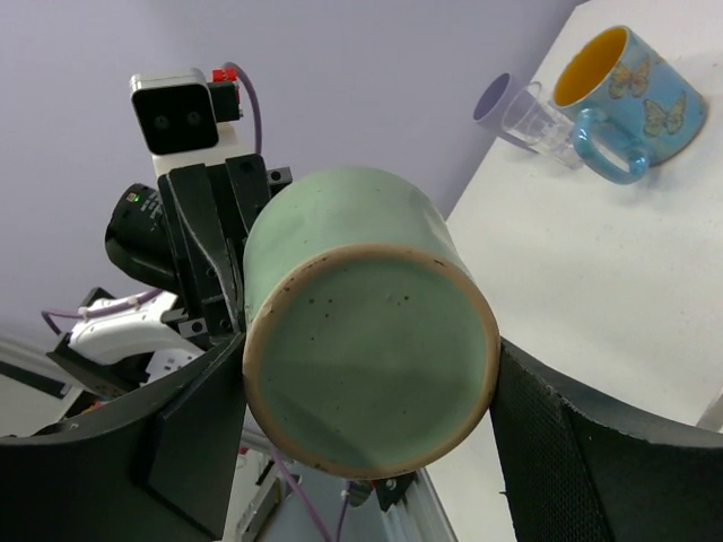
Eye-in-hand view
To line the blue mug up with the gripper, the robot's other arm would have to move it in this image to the left.
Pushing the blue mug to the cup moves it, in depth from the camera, closer
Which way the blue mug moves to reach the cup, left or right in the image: left.
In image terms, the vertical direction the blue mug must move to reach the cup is down.
